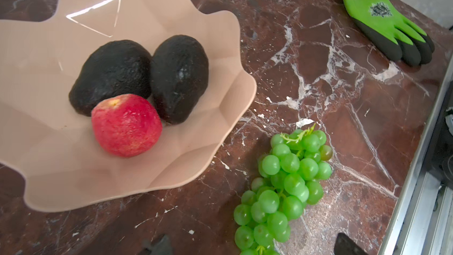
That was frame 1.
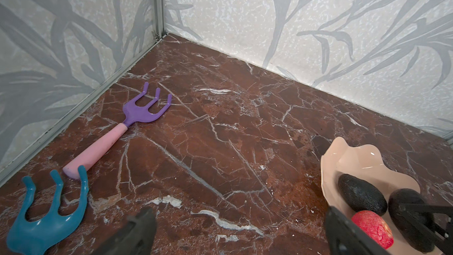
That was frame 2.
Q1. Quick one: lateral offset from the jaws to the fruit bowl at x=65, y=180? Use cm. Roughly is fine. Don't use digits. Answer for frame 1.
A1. Left fifteen centimetres.

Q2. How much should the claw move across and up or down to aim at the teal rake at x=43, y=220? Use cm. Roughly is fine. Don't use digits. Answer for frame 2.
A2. Left twenty-five centimetres, then down twelve centimetres.

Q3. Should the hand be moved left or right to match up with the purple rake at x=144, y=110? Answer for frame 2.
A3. Left.

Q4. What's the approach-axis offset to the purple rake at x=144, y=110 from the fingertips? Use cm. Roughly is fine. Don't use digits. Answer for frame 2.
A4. Twenty-seven centimetres.

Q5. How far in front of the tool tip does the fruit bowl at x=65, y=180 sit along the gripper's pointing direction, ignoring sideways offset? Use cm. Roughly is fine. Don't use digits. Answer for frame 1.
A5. Six centimetres.

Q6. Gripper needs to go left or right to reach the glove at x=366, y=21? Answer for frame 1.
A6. Right.

